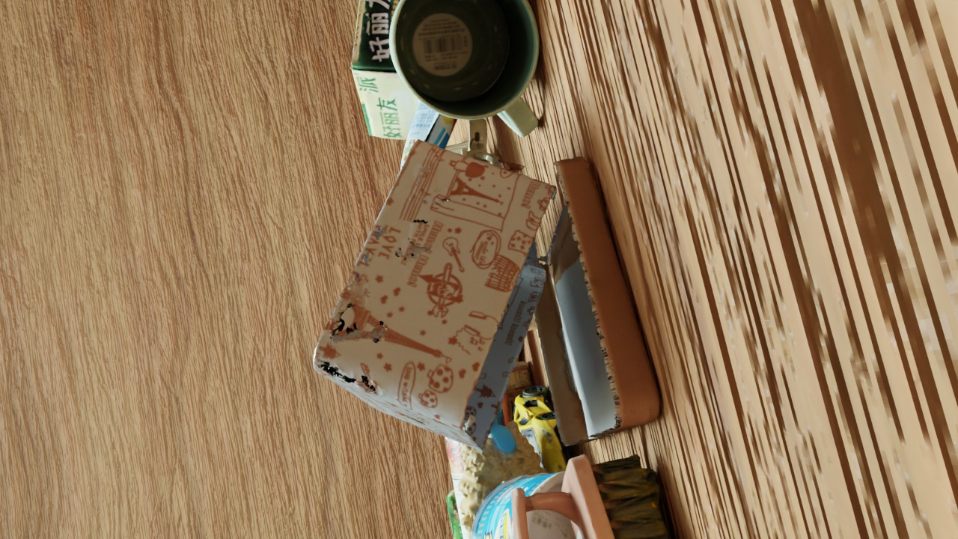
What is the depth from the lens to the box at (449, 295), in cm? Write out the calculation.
Opposite edges: (487, 161), (388, 415)
Real size parallel to the image plane: about 15.5 cm
Apparent size = sqrt((487 - 388)^2 + (415 - 161)^2) = 273 px
Focal length: about 690 px
Depth = focal length * real size / apparent size = 690 * 15.5 / 273 = 39.2 cm
